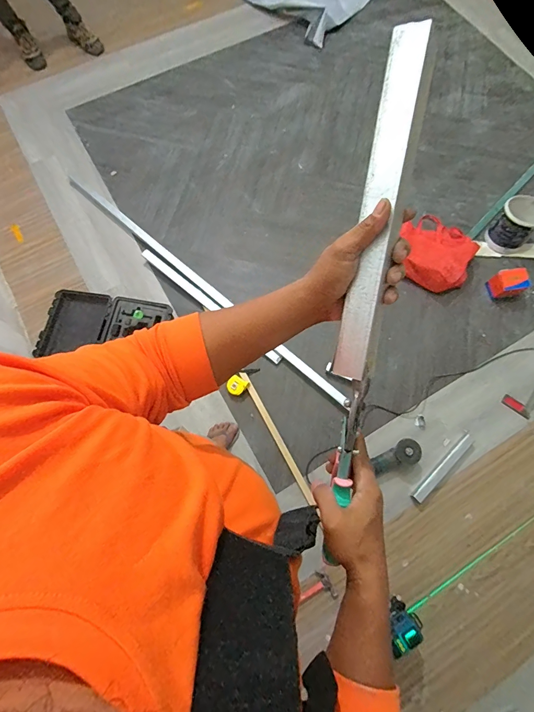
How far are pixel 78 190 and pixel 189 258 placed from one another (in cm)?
69.8

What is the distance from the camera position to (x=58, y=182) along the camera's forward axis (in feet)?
5.730

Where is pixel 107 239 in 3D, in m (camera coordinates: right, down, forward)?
(-0.775, -0.567, 1.693)

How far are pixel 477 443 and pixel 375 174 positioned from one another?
136.7 cm

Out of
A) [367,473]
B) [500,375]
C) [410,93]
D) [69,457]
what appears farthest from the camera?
[500,375]

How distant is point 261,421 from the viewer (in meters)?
1.434

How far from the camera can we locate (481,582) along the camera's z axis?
4.145 feet

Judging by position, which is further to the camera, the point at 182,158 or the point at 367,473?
the point at 182,158

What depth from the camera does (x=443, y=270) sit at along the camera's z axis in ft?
4.785

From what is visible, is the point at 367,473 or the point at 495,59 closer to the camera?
the point at 367,473

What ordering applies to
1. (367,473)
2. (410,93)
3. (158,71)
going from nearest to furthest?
(410,93) → (367,473) → (158,71)

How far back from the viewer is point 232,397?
4.770 feet

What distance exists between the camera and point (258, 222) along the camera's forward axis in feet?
5.547

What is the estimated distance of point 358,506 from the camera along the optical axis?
390mm

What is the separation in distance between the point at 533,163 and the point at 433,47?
197.4 cm

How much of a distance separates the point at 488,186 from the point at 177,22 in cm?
204.5

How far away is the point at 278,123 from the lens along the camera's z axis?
6.064 feet

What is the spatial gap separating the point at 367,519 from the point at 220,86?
2.280m

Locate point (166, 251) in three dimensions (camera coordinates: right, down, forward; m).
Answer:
(-0.477, -0.500, 1.662)

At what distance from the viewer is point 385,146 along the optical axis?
0.356 m

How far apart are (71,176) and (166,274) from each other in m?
0.734

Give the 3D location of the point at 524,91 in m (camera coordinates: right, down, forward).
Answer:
(1.407, -1.444, 1.901)

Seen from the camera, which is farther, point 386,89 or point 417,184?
point 417,184
